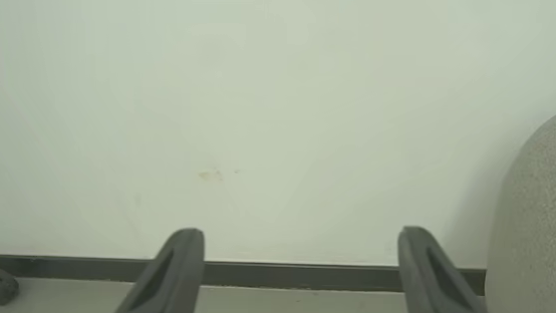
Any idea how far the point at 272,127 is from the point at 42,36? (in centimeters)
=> 29.5 centimeters
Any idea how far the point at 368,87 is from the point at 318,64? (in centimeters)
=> 6.0 centimeters
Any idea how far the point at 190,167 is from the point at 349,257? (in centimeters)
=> 25.2 centimeters
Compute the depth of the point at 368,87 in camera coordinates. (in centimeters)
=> 55.1 centimeters
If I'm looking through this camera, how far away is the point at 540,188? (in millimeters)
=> 379 millimeters
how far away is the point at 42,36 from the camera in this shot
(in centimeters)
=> 63.6 centimeters
